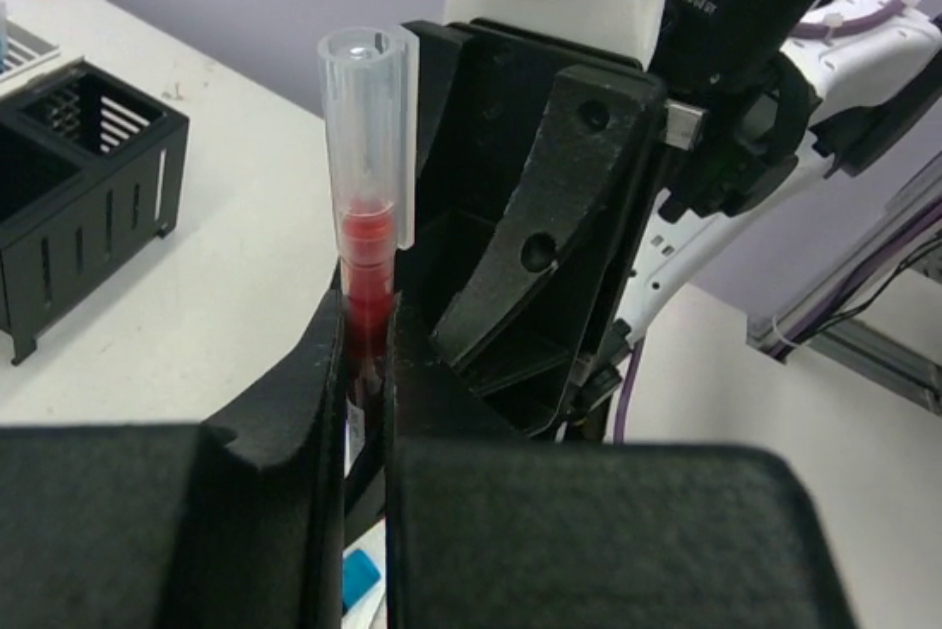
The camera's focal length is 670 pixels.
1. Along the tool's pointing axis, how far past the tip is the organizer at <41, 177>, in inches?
10.8
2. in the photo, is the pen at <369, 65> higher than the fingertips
yes
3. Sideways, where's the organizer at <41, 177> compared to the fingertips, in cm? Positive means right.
-25.7
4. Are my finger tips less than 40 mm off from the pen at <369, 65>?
no
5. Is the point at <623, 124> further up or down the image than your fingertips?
up
